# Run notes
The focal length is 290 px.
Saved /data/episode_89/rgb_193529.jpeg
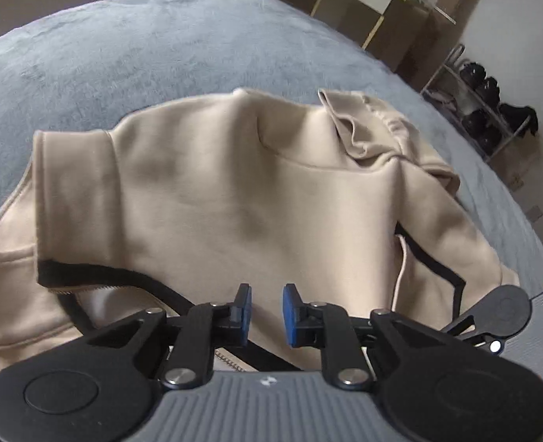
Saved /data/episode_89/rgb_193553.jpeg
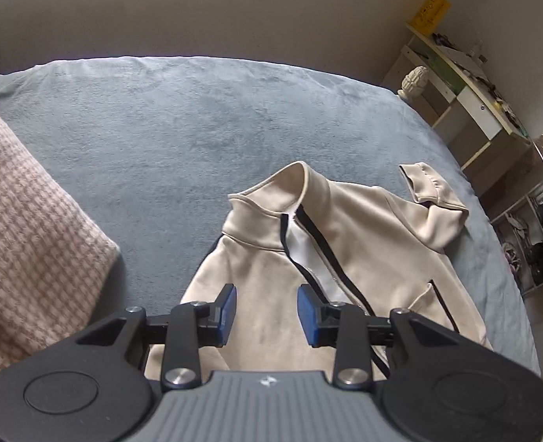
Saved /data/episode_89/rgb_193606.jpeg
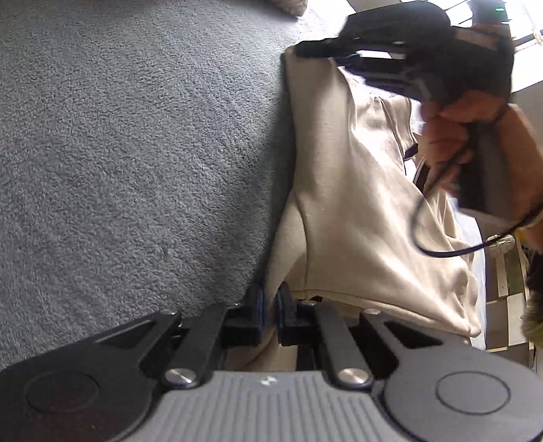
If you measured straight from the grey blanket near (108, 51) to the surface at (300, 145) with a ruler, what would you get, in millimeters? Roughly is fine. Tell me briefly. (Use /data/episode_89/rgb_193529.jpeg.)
~274 mm
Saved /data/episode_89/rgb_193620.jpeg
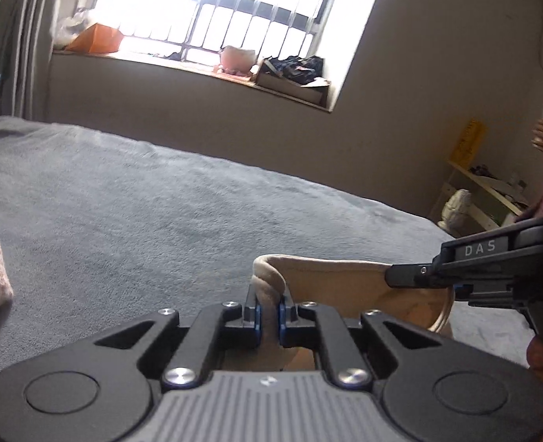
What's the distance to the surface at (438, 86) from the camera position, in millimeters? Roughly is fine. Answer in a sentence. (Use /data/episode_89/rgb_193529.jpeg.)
The depth is 1181 mm.
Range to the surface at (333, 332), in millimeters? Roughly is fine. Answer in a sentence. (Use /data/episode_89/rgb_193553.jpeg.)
The depth is 96 mm.
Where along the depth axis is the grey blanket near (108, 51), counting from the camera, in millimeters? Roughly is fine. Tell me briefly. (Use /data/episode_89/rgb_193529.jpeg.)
Around 282 mm.
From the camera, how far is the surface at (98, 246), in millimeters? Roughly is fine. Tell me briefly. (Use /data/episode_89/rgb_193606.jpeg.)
111 mm or so.
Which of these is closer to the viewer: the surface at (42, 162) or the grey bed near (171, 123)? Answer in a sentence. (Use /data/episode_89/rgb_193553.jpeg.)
Pretty sure it's the surface at (42, 162).
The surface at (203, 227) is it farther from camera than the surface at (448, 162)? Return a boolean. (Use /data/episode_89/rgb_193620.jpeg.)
false
